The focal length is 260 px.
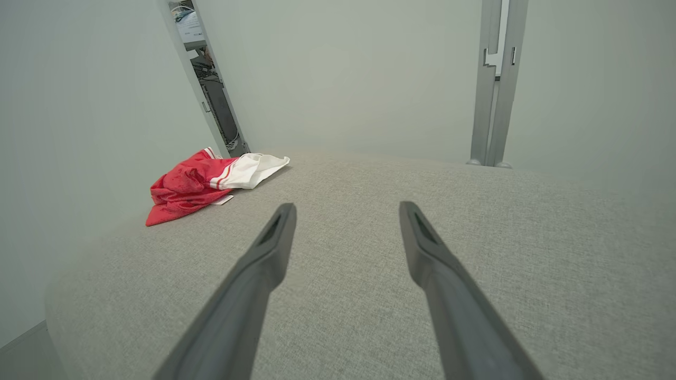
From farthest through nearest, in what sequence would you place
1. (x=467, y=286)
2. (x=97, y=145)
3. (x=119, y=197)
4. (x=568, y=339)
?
(x=119, y=197), (x=97, y=145), (x=568, y=339), (x=467, y=286)

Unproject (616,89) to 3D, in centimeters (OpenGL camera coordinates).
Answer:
(53.2, 18.8, -46.6)

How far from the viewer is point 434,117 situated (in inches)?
27.06

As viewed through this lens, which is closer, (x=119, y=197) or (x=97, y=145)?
(x=97, y=145)

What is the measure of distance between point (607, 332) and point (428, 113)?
1.987ft

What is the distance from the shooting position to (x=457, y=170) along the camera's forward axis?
0.40 metres

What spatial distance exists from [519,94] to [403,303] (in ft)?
1.88

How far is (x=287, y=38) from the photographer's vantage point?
80.9cm

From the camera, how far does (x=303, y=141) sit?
3.280 feet

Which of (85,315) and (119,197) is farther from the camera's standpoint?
(119,197)

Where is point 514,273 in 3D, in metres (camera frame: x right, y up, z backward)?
(0.153, -0.073, -0.221)

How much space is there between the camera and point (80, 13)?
0.60m

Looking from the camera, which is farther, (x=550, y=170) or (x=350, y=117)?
(x=350, y=117)

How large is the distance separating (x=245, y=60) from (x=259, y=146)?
14.16 inches

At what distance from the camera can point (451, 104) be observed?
0.65 meters

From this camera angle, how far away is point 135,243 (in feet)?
1.27

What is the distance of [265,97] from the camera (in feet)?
3.28

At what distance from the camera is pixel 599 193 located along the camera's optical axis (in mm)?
298

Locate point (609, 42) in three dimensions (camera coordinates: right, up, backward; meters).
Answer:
(0.495, 0.265, -0.440)

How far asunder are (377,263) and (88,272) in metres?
0.41

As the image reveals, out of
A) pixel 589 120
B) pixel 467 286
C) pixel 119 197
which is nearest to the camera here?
pixel 467 286

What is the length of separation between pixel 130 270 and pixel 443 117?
0.71 meters

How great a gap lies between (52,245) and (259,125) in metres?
0.74
